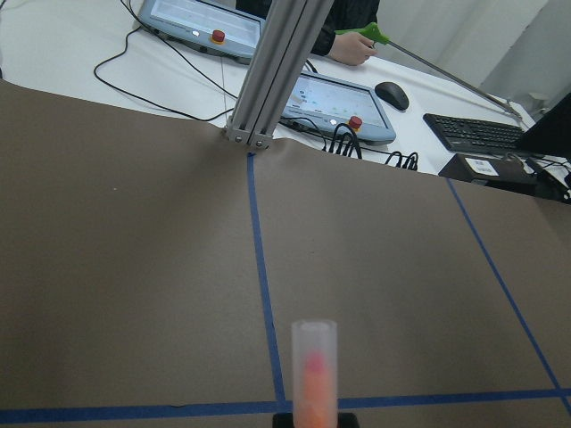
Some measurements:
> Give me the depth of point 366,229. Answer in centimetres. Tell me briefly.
60 centimetres from the camera.
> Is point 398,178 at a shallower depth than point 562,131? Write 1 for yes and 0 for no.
1
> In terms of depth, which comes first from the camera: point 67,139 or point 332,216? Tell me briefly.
Closer: point 67,139
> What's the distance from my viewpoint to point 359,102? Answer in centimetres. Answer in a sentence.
It's 102 centimetres away.
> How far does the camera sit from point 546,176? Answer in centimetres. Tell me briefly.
Somewhere near 109 centimetres.
